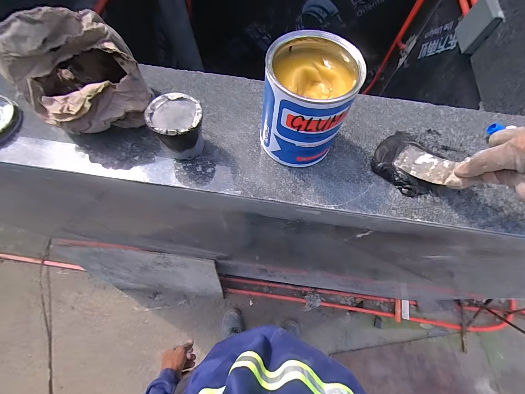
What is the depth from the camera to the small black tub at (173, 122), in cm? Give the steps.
Edges: (177, 92), (177, 159)
Real span across the view ≈ 8.6 cm
Span in pixels = 159 - 92 = 67 px
Focal length ≈ 250 px
Distance from the camera = focal length × real span / span in pixels = 250 × 8.6 / 67 = 32.1 cm
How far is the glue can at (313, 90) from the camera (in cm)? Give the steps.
Edges: (308, 29), (308, 166)
Real span across the view ≈ 17.0 cm
Span in pixels = 166 - 29 = 137 px
Distance from the camera = focal length × real span / span in pixels = 250 × 17.0 / 137 = 31.0 cm
